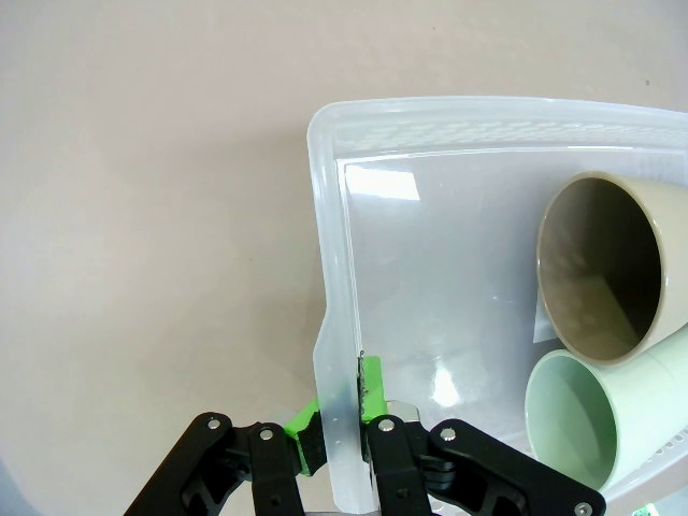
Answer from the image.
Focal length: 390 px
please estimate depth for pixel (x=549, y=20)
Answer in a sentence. Pixel (x=549, y=20) lies at roughly 18.2 centimeters from the camera.
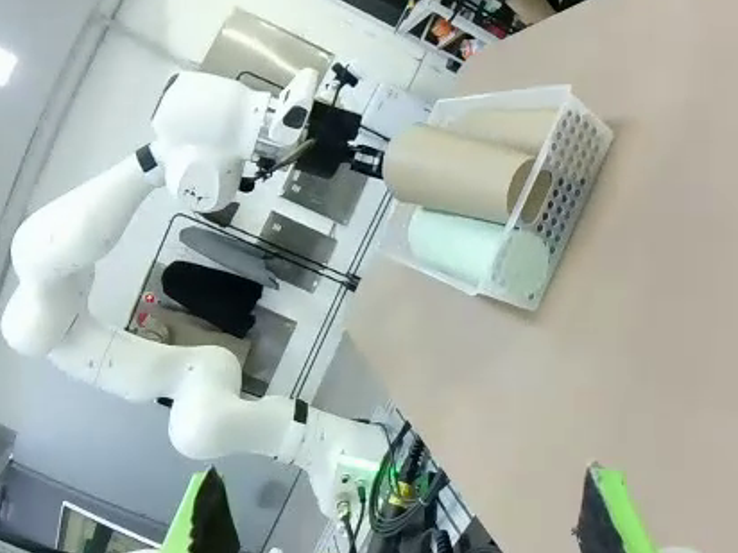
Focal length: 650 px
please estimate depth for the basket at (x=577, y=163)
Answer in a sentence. The basket at (x=577, y=163) lies at roughly 57.6 centimeters from the camera.
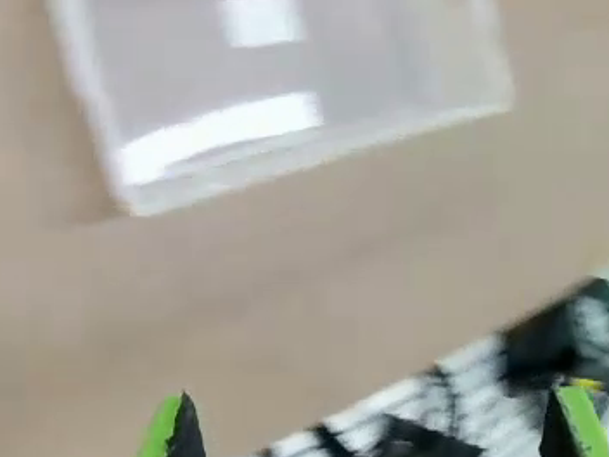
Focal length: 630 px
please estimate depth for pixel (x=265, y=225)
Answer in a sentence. Pixel (x=265, y=225) lies at roughly 43.5 centimeters from the camera.
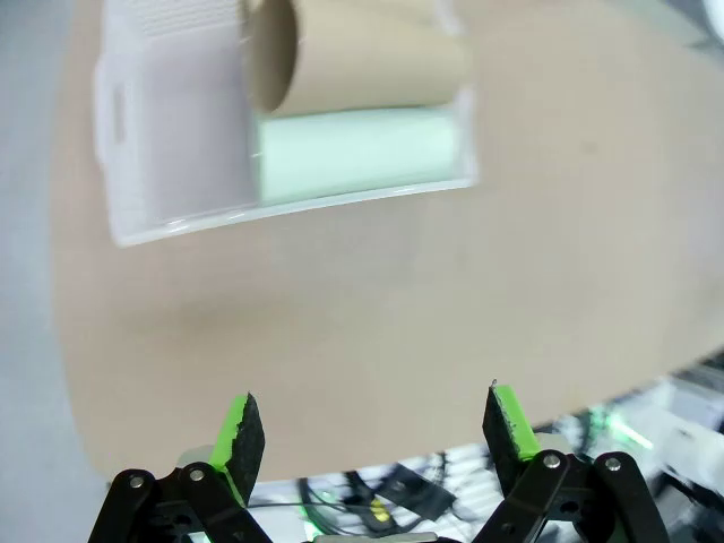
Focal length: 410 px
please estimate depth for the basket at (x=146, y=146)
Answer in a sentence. The basket at (x=146, y=146) lies at roughly 32.6 centimeters from the camera.
